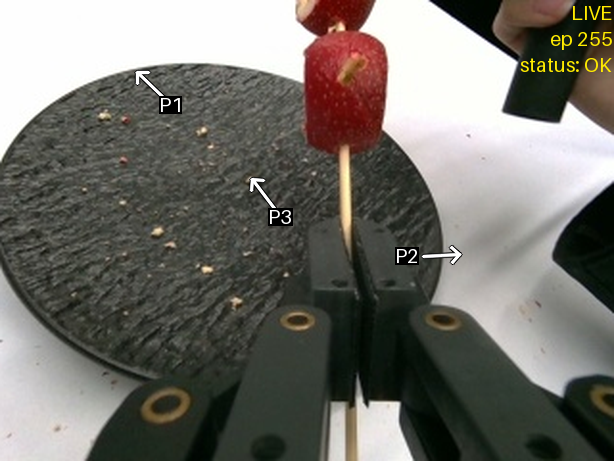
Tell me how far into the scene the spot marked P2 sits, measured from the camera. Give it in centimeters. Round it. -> 24 cm
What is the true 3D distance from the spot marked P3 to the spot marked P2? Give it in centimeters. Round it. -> 13 cm
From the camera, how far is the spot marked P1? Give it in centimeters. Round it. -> 24 cm
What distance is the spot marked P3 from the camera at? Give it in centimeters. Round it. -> 23 cm
